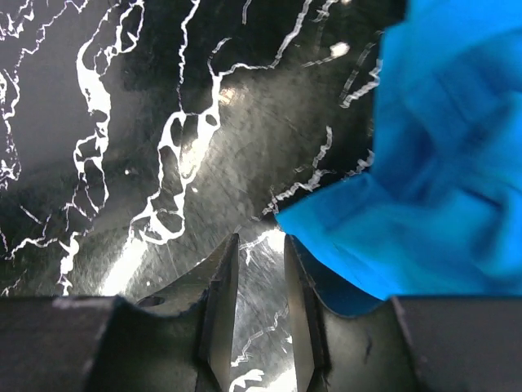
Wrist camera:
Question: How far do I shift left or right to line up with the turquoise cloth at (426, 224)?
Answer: 2.5 inches right.

